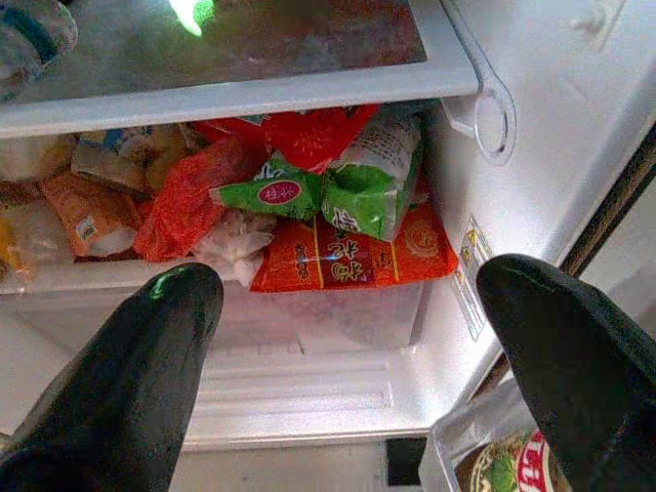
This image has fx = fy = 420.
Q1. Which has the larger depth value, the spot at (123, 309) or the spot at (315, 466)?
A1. The spot at (315, 466)

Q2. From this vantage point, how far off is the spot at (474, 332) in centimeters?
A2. Approximately 36.6 cm

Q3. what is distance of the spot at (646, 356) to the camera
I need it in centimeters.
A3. Approximately 6.2 cm

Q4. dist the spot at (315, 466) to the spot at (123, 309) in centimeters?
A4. Approximately 69.9 cm

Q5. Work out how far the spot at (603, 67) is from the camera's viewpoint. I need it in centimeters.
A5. Approximately 16.5 cm

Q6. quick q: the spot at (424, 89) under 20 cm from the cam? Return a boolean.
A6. False

